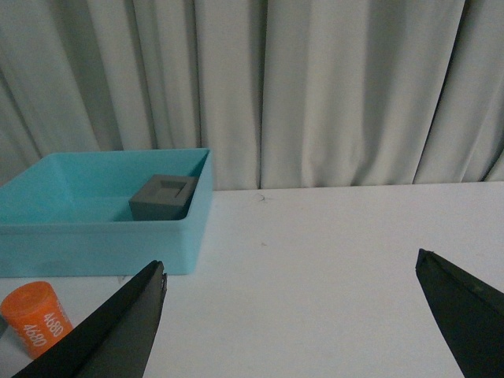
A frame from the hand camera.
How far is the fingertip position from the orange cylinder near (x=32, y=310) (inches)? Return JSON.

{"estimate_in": 13.1}

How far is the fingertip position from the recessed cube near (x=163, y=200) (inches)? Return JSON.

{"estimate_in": 15.9}

